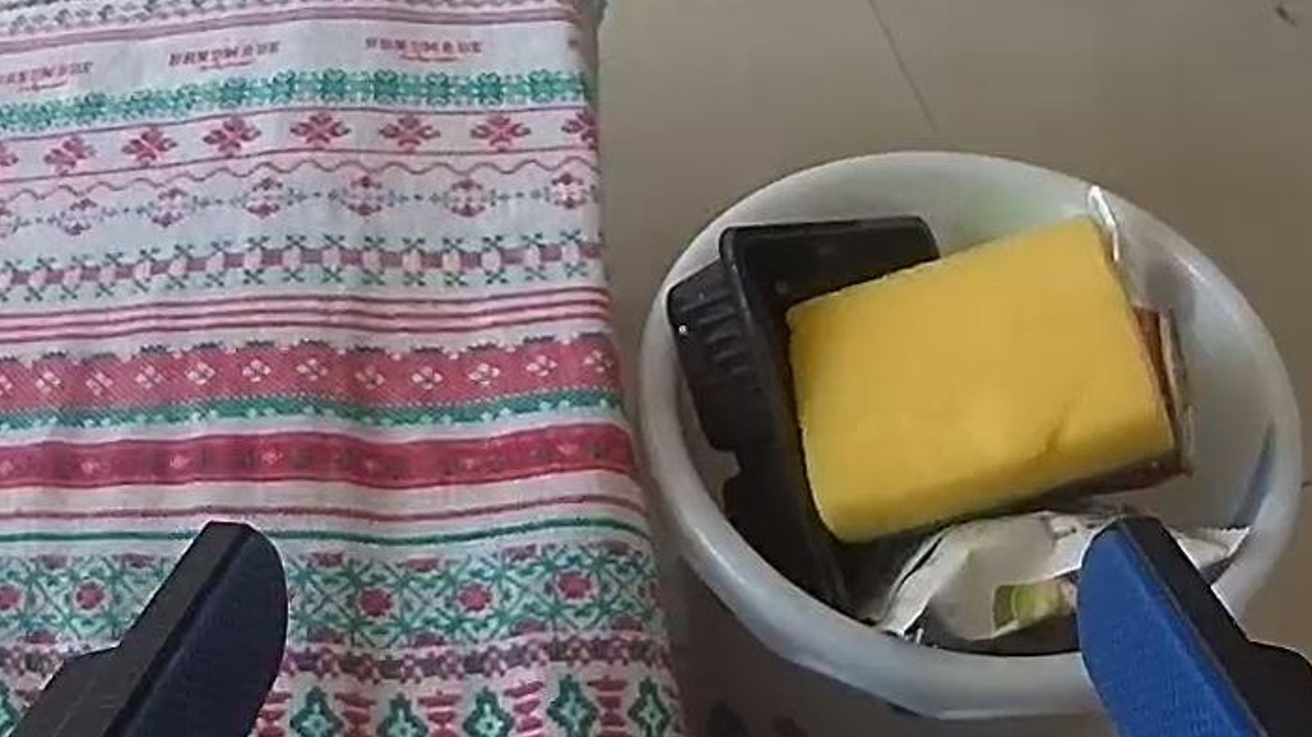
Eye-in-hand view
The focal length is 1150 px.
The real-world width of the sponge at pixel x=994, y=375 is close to 0.09 m.
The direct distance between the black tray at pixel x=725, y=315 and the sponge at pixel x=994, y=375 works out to 0.07 m.
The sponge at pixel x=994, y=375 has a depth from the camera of 0.27 m.
